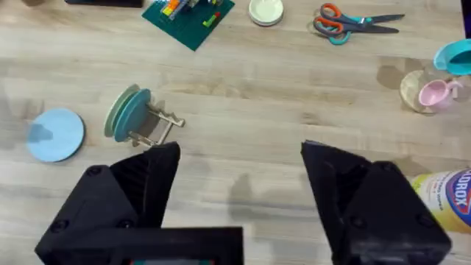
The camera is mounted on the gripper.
<question>How far into the scene is the light blue plate at [56, 133], counting from the camera?
(A) 56.7 cm
(B) 30.4 cm
(C) 105.5 cm</question>
<answer>(A) 56.7 cm</answer>
<question>What's the light blue plate at [56, 133]'s width?
(A) 11.9 cm
(B) 20.6 cm</question>
<answer>(A) 11.9 cm</answer>
